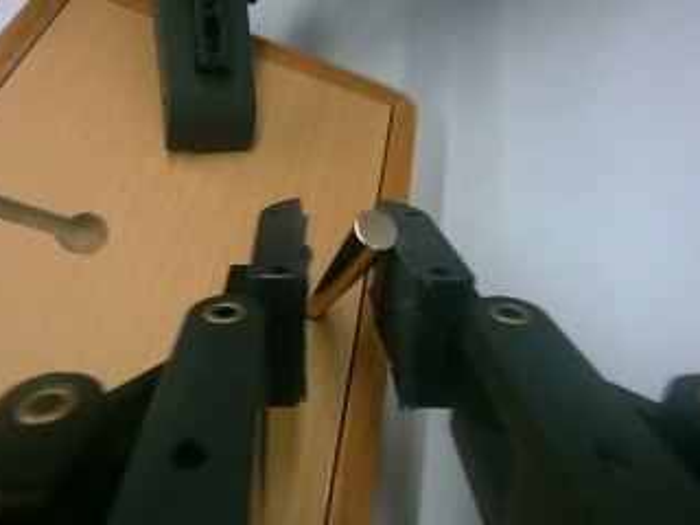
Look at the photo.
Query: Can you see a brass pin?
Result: yes
